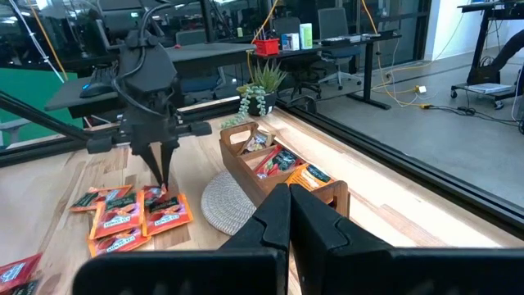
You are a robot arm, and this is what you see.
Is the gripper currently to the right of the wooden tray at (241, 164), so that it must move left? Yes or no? Yes.
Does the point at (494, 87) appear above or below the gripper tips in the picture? Above.
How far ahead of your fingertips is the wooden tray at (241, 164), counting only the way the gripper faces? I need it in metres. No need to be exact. 0.25 metres.
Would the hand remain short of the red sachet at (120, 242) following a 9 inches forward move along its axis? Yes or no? No.
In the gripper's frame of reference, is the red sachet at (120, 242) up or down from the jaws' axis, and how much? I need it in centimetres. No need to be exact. Down: 17 centimetres.
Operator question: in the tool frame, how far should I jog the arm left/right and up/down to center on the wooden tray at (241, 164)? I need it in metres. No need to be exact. Left: 0.05 metres, down: 0.10 metres.
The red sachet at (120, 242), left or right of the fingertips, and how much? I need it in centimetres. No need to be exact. Left: 20 centimetres.
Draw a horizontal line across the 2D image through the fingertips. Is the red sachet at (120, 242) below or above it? Below.
